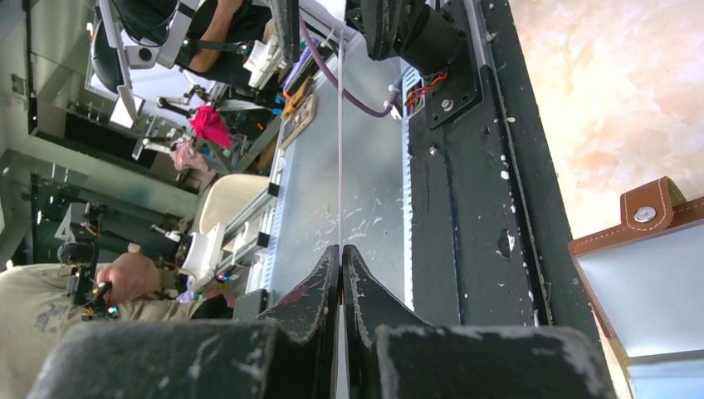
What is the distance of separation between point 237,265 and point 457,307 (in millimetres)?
613

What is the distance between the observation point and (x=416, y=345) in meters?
0.032

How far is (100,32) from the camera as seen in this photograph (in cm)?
50.8

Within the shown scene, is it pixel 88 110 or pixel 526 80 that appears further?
pixel 88 110

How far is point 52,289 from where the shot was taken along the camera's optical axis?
0.801 meters

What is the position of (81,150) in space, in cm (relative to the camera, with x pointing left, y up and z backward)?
(290.0, 55.6, -380.2)

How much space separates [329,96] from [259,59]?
706 mm

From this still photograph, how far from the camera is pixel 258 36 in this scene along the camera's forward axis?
1332 millimetres

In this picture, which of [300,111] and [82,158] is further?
[82,158]

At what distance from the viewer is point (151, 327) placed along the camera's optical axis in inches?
1.30

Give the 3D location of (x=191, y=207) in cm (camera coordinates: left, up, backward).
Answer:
(202.1, -6.8, -449.0)

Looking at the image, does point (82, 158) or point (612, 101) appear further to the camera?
point (82, 158)

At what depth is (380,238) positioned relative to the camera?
42.3cm

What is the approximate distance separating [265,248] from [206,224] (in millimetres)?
863

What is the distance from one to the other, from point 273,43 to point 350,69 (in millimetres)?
744

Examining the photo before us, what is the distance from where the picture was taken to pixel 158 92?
2.720 metres

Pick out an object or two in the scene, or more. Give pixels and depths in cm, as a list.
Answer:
- cream chair (220, 206): 148.0 cm

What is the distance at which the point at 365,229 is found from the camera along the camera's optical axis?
456 millimetres
